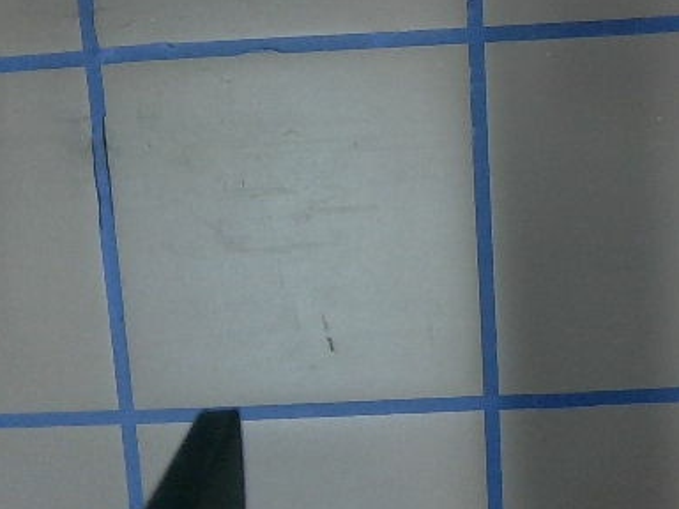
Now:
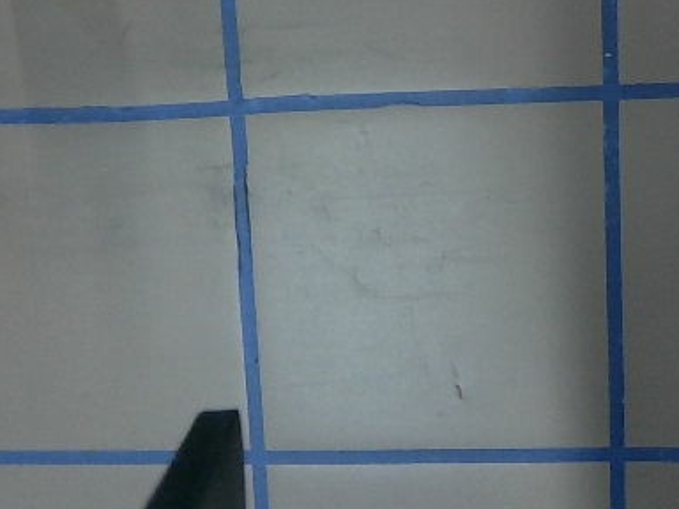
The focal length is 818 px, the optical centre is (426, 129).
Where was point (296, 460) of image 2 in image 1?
[167, 419]
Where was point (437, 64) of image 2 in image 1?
[298, 9]
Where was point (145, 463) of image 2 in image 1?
[10, 427]
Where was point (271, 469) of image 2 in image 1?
[141, 428]
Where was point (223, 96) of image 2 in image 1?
[78, 46]
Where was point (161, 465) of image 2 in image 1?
[28, 429]
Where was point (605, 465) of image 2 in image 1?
[480, 414]
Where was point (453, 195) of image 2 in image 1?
[318, 143]
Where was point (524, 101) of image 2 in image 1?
[387, 46]
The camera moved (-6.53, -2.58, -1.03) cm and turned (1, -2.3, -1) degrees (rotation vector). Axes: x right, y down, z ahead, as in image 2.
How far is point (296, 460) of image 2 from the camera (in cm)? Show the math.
Same point in image 1: (167, 419)
Lens distortion: small
Corrected for the turn = (167, 419) rotated by (-1, 2.3, 1) degrees = (196, 427)
Disparity in x = 196 - 296 = -100 px
Pixels from centre = 196 - 426 = -230 px
Depth = (focal length × move right - pixels from centre × move ahead) / disparity = (818 × (-6.53) - (-230) × (-1.03)) / (-100) = (-5341.54 - 236.9) / (-100) = -5578.44 / (-100) = 55.8 cm
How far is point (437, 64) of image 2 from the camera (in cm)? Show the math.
Same point in image 1: (298, 9)
Lens distortion: small
Corrected for the turn = (298, 9) rotated by (-1, 2.3, 1) degrees = (334, 22)
Disparity in x = 334 - 437 = -103 px
Pixels from centre = 334 - 426 = -92 px
Depth = (focal length × move right - pixels from centre × move ahead) / disparity = (818 × (-6.53) - (-92) × (-1.03)) / (-103) = (-5341.54 - 94.76) / (-103) = -5436.3 / (-103) = 52.8 cm
